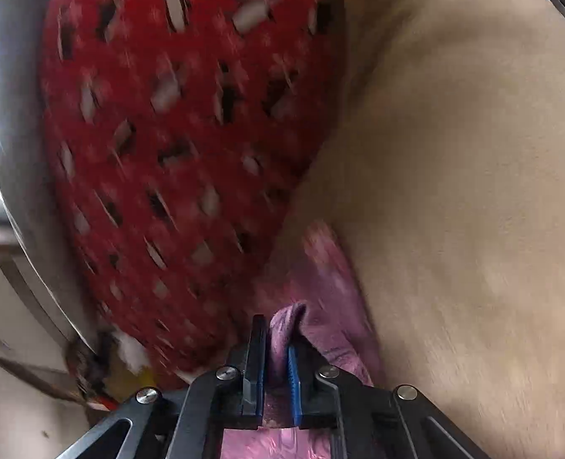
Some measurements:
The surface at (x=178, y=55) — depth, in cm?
15.4
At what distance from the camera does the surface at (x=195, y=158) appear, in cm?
22.5
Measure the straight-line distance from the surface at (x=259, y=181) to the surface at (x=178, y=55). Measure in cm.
14.9
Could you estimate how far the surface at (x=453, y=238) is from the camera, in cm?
9.4
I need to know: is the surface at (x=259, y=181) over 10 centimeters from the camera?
Yes
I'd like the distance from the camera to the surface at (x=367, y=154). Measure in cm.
15.3
